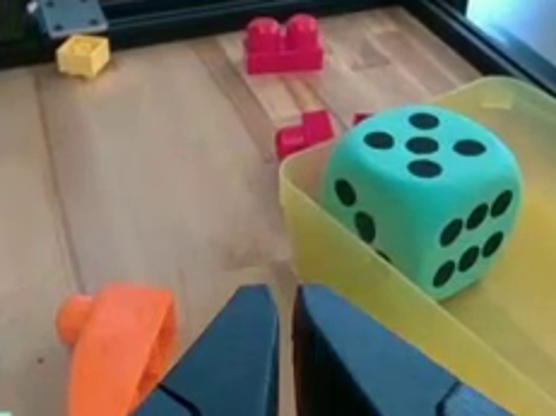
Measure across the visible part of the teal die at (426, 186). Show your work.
Real size ≈ 10.2 cm
Edges: (355, 127), (499, 247)
Size in pixels = √((499 - 355)² + (247 - 127)²) = 187 px
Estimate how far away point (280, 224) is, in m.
0.494
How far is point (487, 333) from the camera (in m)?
0.418
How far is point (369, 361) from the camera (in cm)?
8.1
